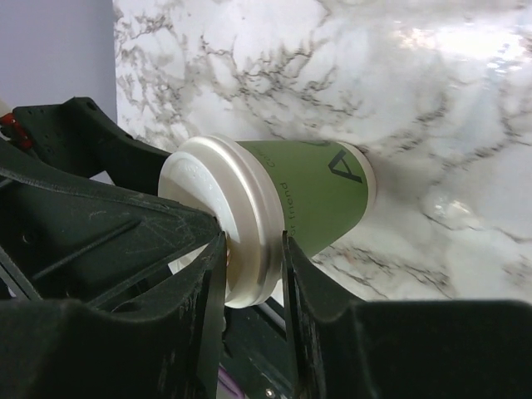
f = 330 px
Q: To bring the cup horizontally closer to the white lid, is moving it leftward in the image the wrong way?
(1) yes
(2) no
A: 2
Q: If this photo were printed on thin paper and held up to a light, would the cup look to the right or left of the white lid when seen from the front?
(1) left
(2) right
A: 2
